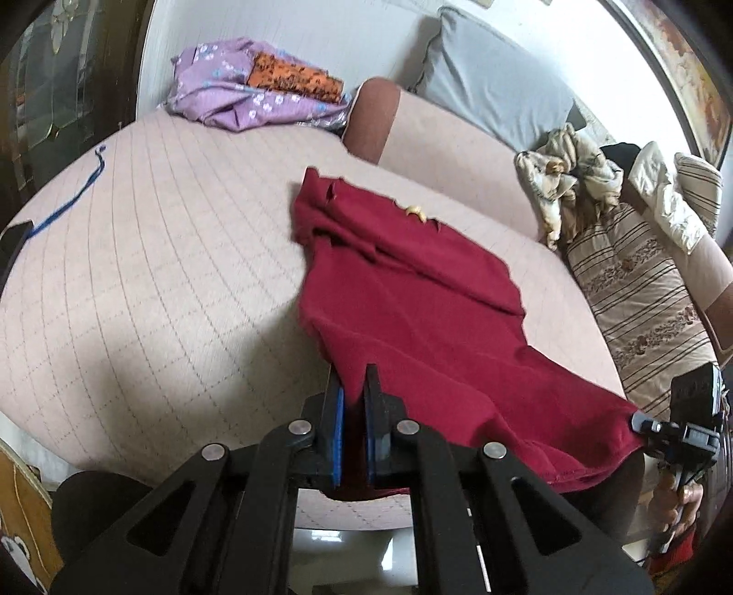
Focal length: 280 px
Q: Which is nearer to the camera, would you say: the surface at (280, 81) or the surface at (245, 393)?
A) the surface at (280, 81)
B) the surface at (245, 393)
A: B
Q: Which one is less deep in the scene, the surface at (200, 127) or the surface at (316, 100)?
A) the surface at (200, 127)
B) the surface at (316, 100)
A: A
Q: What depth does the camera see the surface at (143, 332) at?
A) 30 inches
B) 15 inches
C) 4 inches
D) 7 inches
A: D
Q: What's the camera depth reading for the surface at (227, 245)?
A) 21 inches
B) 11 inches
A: B
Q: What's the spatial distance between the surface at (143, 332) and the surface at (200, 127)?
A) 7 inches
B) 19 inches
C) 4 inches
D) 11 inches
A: B
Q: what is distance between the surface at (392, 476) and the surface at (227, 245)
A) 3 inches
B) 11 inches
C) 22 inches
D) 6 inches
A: B
